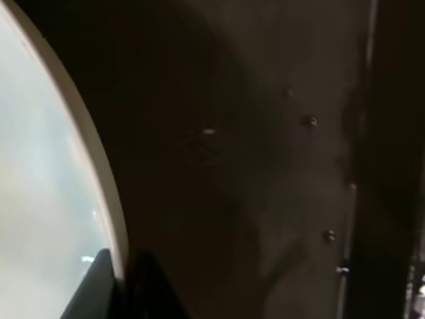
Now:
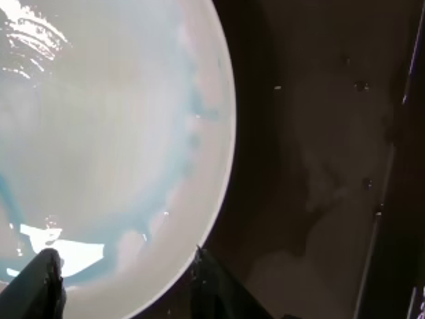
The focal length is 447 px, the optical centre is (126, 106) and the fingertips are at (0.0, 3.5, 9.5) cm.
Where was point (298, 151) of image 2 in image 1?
[243, 209]
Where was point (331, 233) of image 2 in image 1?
[292, 298]
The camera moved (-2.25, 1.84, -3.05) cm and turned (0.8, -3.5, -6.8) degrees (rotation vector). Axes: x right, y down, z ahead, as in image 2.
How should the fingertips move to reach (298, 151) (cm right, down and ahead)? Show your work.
Same point in image 1: (243, 209)
Lens distortion: small
Corrected for the turn = (243, 209) rotated by (-0.8, 3.5, 6.8) degrees = (259, 232)
Parallax in y = 232 - 151 = 81 px
Pixels from centre = 232 - 106 = 126 px
Depth = (focal length * move down - pixels from centre * move ahead) / parallax = (447 * 1.84 - 126 * (-3.05)) / 81 = (822.48 - (-384.3)) / 81 = 1206.78 / 81 = 14.9 cm
Right of the camera = (x - centre x) * depth / focal length = (298 - 126) * 14.9 / 447 = 5.7 cm
Down from the camera = (y - centre y) * depth / focal length = (151 - 106) * 14.9 / 447 = 1.5 cm
From the fingertips = (right, down, depth) - fingertips = (5.7, 1.5, 14.9) - (0.0, 3.5, 9.5) = (5.7, -2.0, 5.4) cm
Between the fingers? no
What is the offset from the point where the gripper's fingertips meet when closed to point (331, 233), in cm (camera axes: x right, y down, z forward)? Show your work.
Same point in image 1: (292, 298)
Lens distortion: small
Corrected for the turn = (292, 298) rotated by (-0.8, 3.5, 6.8) degrees = (300, 331)
Parallax in y = 331 - 233 = 98 px
Pixels from centre = 331 - 106 = 225 px
Depth = (focal length * move down - pixels from centre * move ahead) / parallax = (447 * 1.84 - 225 * (-3.05)) / 98 = (822.48 - (-686.25)) / 98 = 1508.73 / 98 = 15.4 cm
Right of the camera = (x - centre x) * depth / focal length = (331 - 126) * 15.4 / 447 = 7.1 cm
Down from the camera = (y - centre y) * depth / focal length = (233 - 106) * 15.4 / 447 = 4.4 cm
From the fingertips = (right, down, depth) - fingertips = (7.1, 4.4, 15.4) - (0.0, 3.5, 9.5) = (7.1, 0.9, 5.9) cm
Between the fingers? no
